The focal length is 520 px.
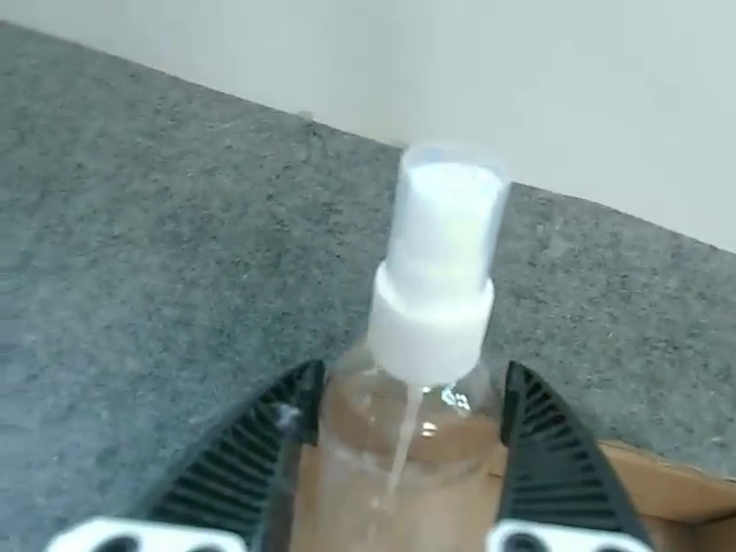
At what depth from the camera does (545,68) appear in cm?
23.2

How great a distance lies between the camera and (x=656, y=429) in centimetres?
20.9

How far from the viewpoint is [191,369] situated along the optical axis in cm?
21.7

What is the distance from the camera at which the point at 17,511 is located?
0.183 metres

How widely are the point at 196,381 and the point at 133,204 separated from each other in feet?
0.360

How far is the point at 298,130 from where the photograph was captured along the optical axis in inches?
12.06

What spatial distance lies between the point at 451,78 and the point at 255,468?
218mm

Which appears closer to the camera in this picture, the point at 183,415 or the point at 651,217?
the point at 183,415

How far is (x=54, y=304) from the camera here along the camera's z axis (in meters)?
0.233

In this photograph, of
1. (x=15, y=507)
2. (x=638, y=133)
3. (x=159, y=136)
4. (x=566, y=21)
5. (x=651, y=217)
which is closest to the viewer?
(x=15, y=507)

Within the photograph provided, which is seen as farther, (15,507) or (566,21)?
(566,21)

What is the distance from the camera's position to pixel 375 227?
0.871ft

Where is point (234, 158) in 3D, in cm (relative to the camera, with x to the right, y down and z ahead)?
(-8.2, -6.6, 29.0)

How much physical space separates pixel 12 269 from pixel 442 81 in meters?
0.224

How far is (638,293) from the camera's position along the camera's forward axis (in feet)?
0.805

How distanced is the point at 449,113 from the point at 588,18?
80 mm

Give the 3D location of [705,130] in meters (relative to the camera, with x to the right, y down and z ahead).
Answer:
(0.140, -0.063, 0.224)
